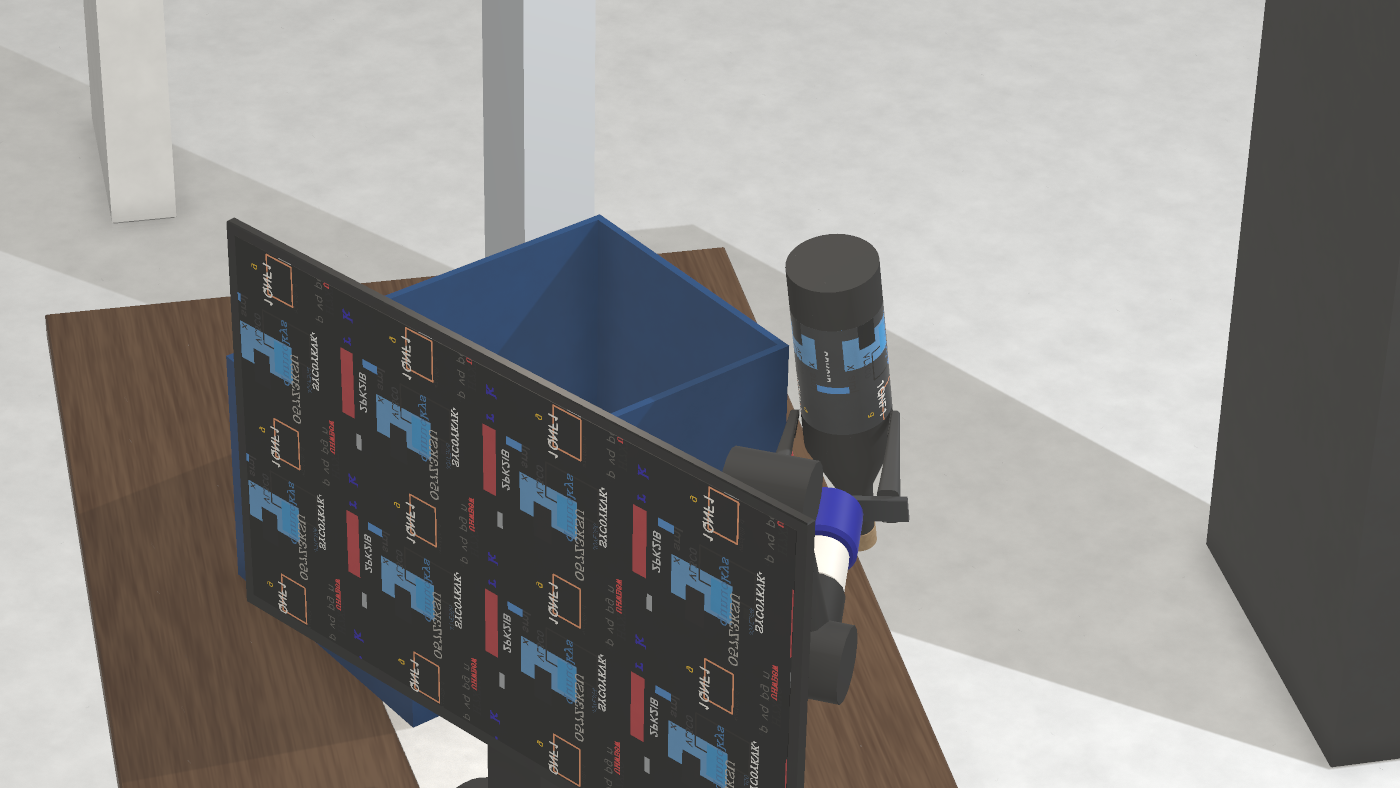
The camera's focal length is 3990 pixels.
Along the camera's viewing axis, the bottle at (841,360) is 3.2 m out.
Compared with the surface at (773,516), the surface at (513,357) is farther from the lens by 0.8 m.
The surface at (120,230) lies at roughly 5.5 m from the camera.
The surface at (452,709) lies at roughly 3.0 m from the camera.
Measured from the camera, the farther of the surface at (326,642) and the surface at (729,299) is the surface at (729,299).
